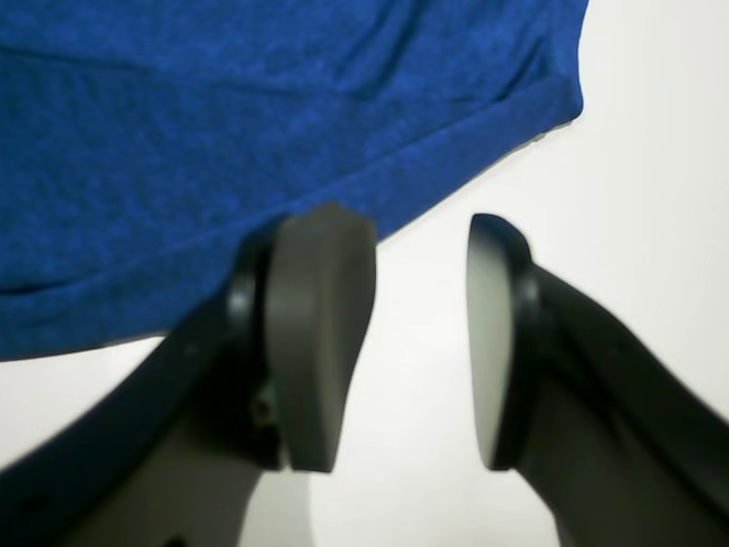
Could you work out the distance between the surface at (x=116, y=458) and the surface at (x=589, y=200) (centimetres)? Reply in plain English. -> The surface at (x=116, y=458) and the surface at (x=589, y=200) sit about 23.1 cm from each other.
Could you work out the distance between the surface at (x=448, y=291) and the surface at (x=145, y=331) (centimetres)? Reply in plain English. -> The surface at (x=448, y=291) and the surface at (x=145, y=331) sit about 9.8 cm from each other.
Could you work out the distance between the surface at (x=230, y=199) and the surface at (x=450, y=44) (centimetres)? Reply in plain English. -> The surface at (x=230, y=199) and the surface at (x=450, y=44) sit about 11.2 cm from each other.
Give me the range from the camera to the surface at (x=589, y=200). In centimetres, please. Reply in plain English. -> The z-distance from the camera to the surface at (x=589, y=200) is 25.3 cm.
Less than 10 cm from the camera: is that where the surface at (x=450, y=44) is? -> no
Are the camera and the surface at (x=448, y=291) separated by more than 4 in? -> yes
